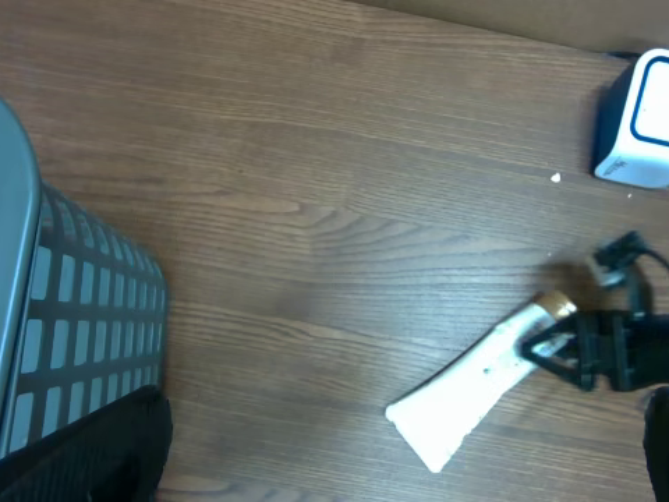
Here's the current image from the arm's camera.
lens-to-grey basket near x=59, y=286 distance ... 24.1 cm
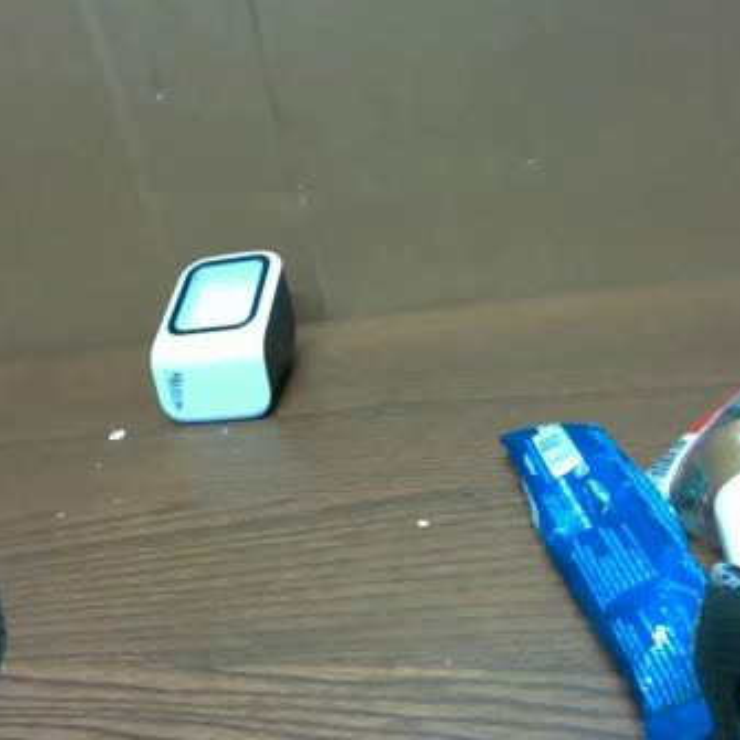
lens-to-blue packet near x=604, y=515 distance ... 32.2 cm
